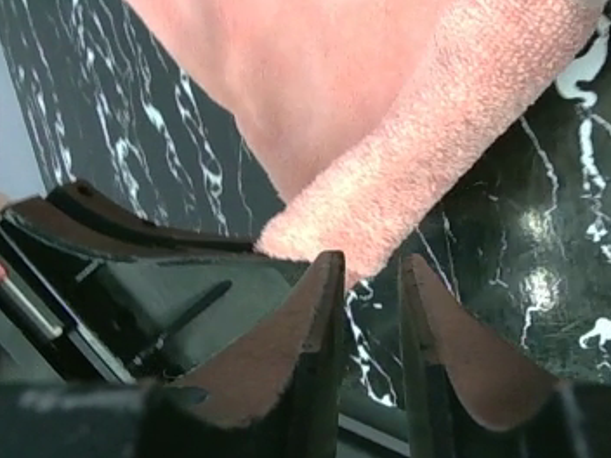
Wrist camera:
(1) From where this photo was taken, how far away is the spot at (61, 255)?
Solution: Around 0.268m.
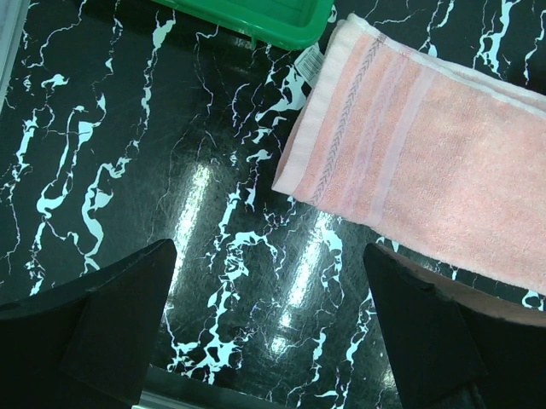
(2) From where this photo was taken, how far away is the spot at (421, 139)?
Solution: Around 0.300m.
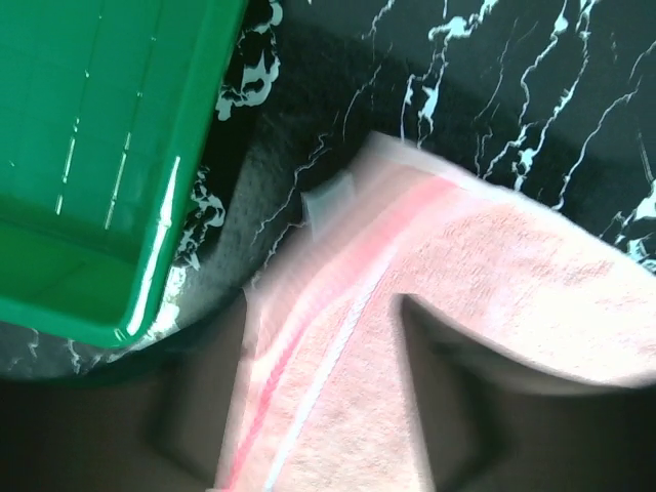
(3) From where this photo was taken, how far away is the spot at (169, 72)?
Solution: Around 0.197m.
